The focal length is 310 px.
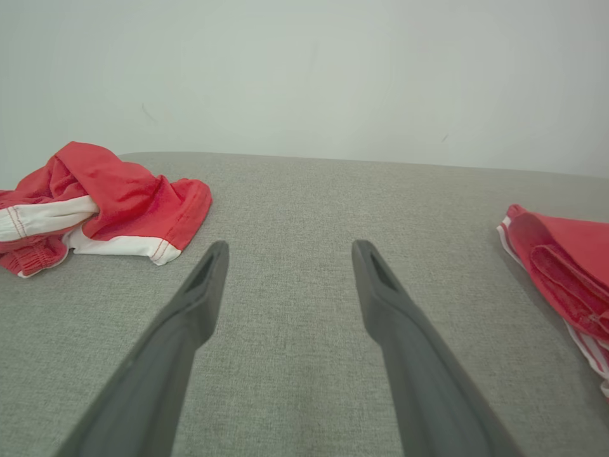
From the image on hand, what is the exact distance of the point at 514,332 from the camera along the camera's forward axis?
21.2cm

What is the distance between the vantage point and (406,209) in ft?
1.080

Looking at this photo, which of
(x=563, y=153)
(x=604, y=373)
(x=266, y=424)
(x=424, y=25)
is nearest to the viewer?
(x=266, y=424)

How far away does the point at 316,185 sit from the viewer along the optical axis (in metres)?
0.373

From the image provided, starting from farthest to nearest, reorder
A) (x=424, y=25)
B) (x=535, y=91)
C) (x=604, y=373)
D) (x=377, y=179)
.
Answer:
(x=535, y=91)
(x=424, y=25)
(x=377, y=179)
(x=604, y=373)

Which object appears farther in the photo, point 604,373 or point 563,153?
point 563,153

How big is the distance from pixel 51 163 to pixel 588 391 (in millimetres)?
448

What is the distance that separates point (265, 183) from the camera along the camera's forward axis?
0.371m

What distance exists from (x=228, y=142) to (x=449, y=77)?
42.6 centimetres

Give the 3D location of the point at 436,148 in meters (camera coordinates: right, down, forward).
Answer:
(0.263, -0.157, 0.636)

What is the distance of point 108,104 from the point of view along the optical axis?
59.0 centimetres

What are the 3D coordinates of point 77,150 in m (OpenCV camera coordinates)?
(-0.212, -0.073, 0.280)

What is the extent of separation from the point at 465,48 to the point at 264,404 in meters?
0.631

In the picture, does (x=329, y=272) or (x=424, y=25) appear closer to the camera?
(x=329, y=272)

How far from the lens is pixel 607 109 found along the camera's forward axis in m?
0.593

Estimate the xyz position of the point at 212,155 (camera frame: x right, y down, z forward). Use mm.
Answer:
(-136, -109, 463)

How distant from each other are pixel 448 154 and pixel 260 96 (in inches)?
15.26

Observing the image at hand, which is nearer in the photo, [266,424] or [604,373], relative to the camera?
[266,424]

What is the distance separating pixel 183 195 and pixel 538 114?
65.8cm

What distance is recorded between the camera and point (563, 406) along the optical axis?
0.176m

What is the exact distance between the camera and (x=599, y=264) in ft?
0.725

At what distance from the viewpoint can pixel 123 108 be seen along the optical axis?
594 millimetres

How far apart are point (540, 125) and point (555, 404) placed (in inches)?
23.99
